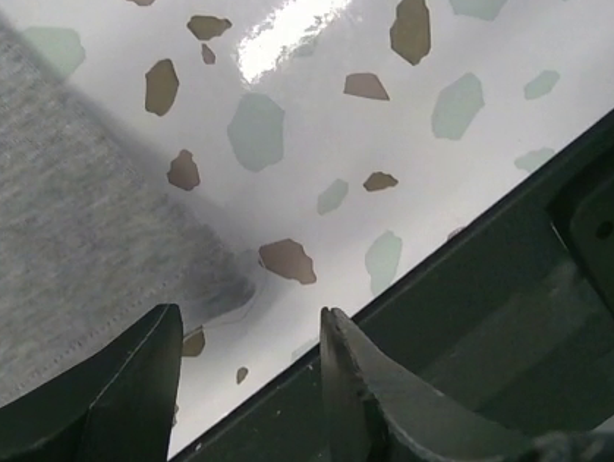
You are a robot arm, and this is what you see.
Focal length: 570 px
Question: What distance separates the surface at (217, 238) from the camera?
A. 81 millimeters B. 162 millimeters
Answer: B. 162 millimeters

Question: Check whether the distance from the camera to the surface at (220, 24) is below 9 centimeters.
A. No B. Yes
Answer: A. No

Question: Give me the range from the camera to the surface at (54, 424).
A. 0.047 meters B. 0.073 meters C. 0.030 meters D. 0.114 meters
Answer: B. 0.073 meters

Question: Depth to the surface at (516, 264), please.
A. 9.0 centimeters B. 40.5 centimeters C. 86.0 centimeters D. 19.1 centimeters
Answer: D. 19.1 centimeters

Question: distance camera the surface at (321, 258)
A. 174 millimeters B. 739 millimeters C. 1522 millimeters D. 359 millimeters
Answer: A. 174 millimeters

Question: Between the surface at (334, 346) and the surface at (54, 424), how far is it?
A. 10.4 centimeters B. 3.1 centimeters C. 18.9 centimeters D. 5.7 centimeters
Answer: D. 5.7 centimeters

